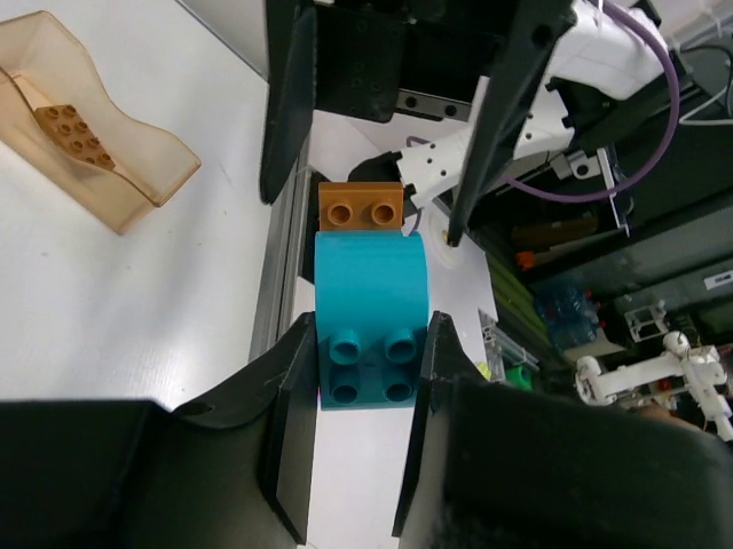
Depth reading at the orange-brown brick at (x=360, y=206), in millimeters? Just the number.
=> 165
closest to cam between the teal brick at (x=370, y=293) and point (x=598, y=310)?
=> teal brick at (x=370, y=293)
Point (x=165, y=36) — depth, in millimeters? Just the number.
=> 542
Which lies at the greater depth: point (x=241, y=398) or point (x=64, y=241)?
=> point (x=64, y=241)
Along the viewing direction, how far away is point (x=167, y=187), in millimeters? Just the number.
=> 416
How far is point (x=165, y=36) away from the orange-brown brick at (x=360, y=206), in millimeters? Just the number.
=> 522
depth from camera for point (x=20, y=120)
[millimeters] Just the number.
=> 362
